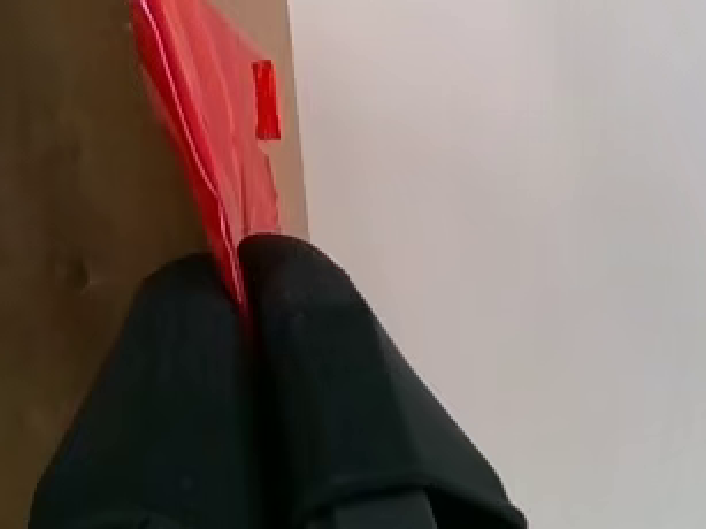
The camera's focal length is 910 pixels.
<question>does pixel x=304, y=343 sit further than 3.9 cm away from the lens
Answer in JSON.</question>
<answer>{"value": true}</answer>
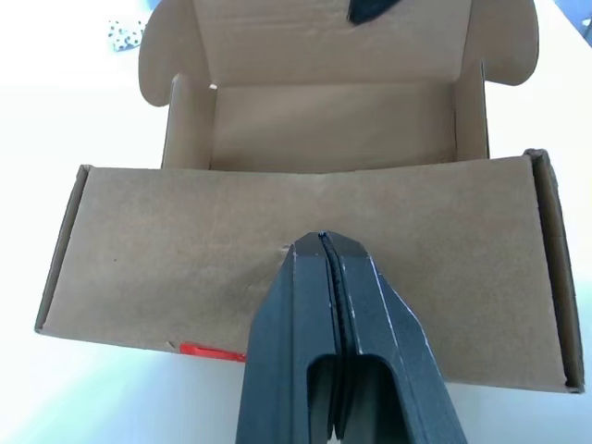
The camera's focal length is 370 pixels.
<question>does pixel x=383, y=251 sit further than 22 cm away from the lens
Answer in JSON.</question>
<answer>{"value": false}</answer>
